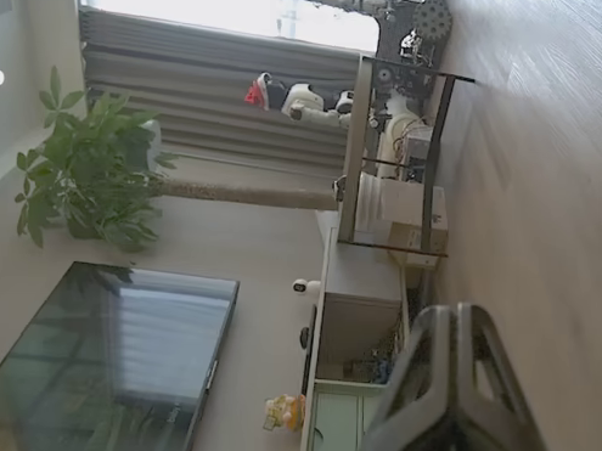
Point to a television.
x=82, y=392

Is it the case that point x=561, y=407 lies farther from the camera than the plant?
nope

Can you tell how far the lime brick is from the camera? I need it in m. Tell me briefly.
I can't find the lime brick in this picture.

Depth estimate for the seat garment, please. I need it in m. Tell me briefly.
This photo doesn't show any seat garment.

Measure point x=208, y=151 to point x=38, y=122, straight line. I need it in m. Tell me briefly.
Roughly 1.09 metres.

